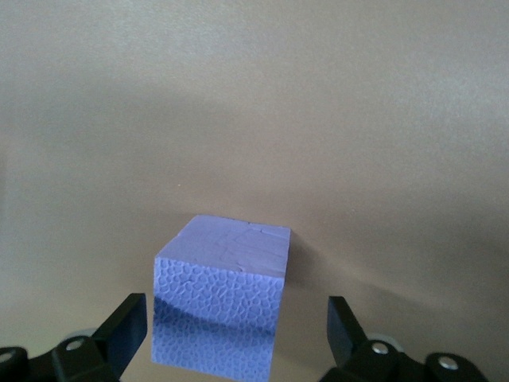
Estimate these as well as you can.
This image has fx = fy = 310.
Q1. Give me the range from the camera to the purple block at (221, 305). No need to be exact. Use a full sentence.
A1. The purple block at (221, 305) has a depth from the camera of 14 centimeters.

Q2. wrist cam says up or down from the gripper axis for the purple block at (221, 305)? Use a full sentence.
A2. In the camera picture, the jaws need to travel toward the purple block at (221, 305) by going up.

